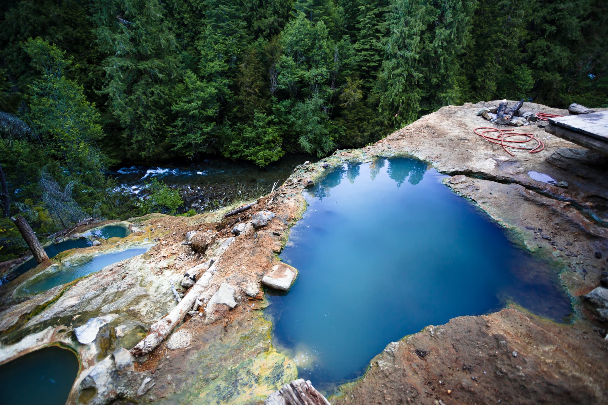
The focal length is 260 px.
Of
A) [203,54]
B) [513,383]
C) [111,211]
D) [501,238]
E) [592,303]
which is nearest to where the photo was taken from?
[513,383]

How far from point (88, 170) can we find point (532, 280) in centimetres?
1486

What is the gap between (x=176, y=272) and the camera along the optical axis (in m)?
4.96

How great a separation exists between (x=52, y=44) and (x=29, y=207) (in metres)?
10.8

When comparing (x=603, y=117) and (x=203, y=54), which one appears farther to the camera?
(x=203, y=54)

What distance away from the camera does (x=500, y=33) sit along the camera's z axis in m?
15.1

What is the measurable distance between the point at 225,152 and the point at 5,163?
913 cm

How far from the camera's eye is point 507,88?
1741 centimetres

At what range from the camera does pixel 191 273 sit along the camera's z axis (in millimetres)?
4645

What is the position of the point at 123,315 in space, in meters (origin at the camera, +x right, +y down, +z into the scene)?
(-2.73, 1.71, 3.93)

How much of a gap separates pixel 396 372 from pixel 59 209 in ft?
33.3

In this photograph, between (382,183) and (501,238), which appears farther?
(382,183)

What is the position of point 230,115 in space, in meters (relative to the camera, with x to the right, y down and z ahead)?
(-4.73, -5.60, 16.64)

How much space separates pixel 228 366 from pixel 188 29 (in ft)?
70.7

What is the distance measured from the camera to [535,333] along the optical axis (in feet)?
10.5

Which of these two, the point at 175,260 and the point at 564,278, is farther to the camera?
the point at 175,260

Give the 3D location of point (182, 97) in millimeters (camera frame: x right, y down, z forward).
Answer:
(-6838, -5925, 14617)

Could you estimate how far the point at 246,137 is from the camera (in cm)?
1597

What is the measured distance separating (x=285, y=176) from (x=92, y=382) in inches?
481

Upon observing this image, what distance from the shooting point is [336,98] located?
17250mm

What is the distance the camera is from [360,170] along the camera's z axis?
806cm

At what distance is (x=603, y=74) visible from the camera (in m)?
16.8

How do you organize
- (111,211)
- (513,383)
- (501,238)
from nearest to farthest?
(513,383), (501,238), (111,211)
